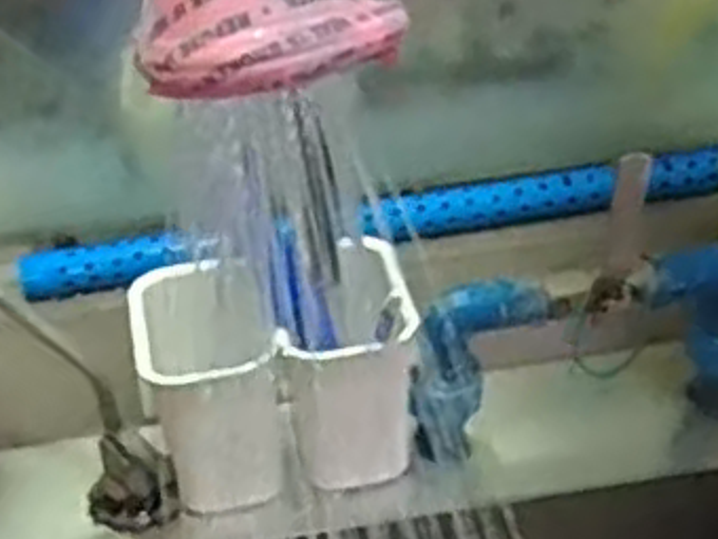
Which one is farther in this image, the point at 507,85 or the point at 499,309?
the point at 507,85

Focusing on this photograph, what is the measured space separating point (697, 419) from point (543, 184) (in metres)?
0.166

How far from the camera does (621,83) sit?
2.502 feet

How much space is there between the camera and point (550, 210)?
76.5 cm

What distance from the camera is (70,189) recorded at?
0.731 meters

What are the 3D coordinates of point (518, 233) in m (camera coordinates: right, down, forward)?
(0.097, -0.022, 0.766)

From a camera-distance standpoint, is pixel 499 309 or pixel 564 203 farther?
pixel 564 203

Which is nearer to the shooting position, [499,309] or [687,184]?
[499,309]

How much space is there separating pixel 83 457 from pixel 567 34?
0.378 metres

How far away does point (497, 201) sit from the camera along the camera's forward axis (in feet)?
2.515

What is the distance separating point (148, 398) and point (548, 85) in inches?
11.92

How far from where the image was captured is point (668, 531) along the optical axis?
815 millimetres

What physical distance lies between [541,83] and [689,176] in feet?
0.361

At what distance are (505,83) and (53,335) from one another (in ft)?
1.005

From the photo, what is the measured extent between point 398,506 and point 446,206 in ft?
0.600

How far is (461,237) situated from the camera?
2.527ft

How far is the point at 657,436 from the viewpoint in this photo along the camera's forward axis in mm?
737

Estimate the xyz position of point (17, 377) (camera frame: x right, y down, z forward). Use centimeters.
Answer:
(-20.5, 6.5, 74.2)

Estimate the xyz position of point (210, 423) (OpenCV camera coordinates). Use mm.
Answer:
(-83, 86, 693)

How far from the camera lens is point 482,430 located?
0.738 m

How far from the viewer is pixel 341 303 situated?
69.3 cm
